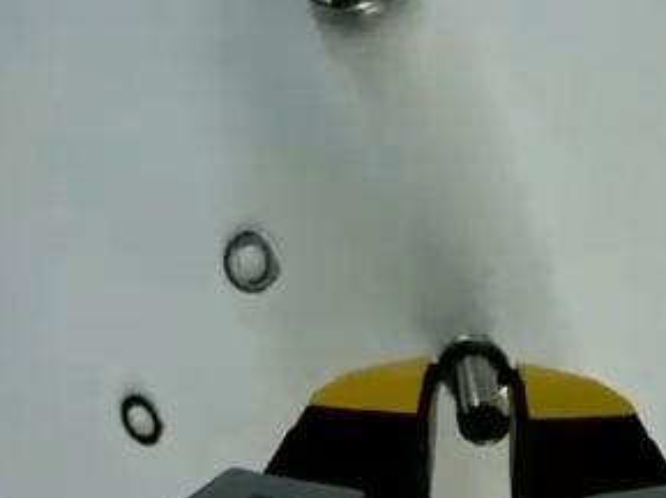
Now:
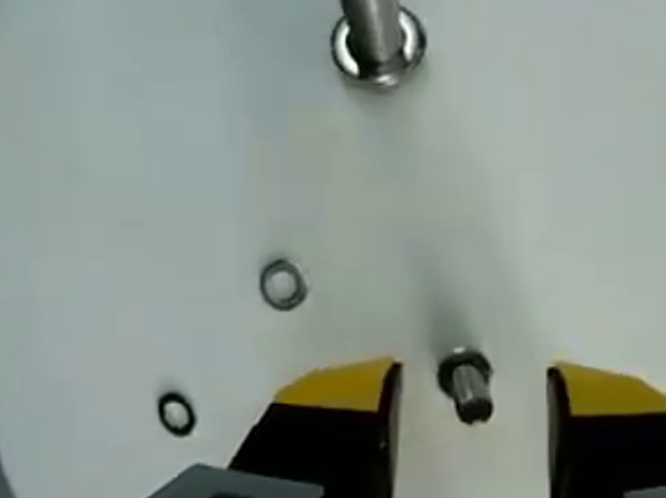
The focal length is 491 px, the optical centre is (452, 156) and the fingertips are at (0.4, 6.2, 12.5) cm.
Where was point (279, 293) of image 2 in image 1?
[246, 273]
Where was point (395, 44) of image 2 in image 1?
out of view
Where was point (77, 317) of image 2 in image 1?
[37, 310]
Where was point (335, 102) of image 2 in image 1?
[306, 39]
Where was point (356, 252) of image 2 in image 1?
[333, 219]
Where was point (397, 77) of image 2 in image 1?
[379, 4]
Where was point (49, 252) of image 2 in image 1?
[9, 240]
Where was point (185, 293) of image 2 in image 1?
[143, 279]
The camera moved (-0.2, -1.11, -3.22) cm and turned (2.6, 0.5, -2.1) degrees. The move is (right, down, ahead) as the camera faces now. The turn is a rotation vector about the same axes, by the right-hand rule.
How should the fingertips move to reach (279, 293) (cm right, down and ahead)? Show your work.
In image 1: (246, 273)
Lens distortion: significant, but it mostly cancels in the depth
With the camera's turn undone = (246, 273) rotated by (-2.6, -0.5, 2.1) degrees = (234, 289)
Disparity in x = 234 - 279 = -45 px
Pixels from centre = 234 - 452 = -218 px
Depth = (focal length * move right - pixels from centre * move ahead) / disparity = (491 * (-0.2) - (-218) * (-3.22)) / (-45) = (-98.2 - 701.96) / (-45) = -800.16 / (-45) = 17.8 cm
Right of the camera ≈ -6.8 cm
Down from the camera ≈ 5.4 cm
Offset = (right, down, depth) - fingertips = (-6.8, 5.4, 17.8) - (0.4, 6.2, 12.5) = (-7.2, -0.8, 5.3) cm
Would closing now pinch that exact spot? no
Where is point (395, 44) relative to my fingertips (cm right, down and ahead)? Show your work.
In image 1: out of view, so can't triangulate
Depth ≈ 17.2 cm
Right of the camera = (x - centre x) * depth / focal length = (395 - 452) * 17.2 / 491 = -2.0 cm
Down from the camera = (y - centre y) * depth / focal length = (44 - 156) * 17.2 / 491 = -3.9 cm
Offset = (right, down, depth) - fingertips = (-2.0, -3.9, 17.2) - (0.4, 6.2, 12.5) = (-2.4, -10.1, 4.7) cm
Would closing now pinch that exact spot? no
